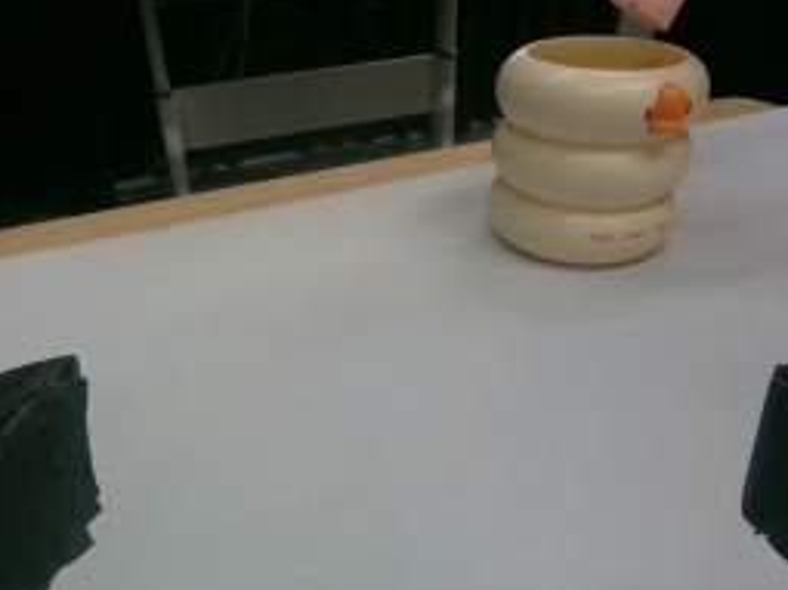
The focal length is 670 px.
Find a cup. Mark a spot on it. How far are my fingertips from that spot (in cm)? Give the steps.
Where the fingertips would meet: pixel (416, 401), depth ≈ 11.2 cm
Cup: pixel (604, 97), depth ≈ 30.2 cm
Ahead = object depth - fingertip depth = 30.2 - 11.2 = 19.0 cm
Right of the fingertips ≈ 10.3 cm
Down from the fingertips ≈ -12.6 cm
Straight-line distance = √(ahead² + right² + down²) = √(19.0² + 10.3² + (-12.6)²) = 25.0 cm
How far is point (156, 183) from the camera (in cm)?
177.9
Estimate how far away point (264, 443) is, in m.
0.25
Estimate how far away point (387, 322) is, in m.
0.32
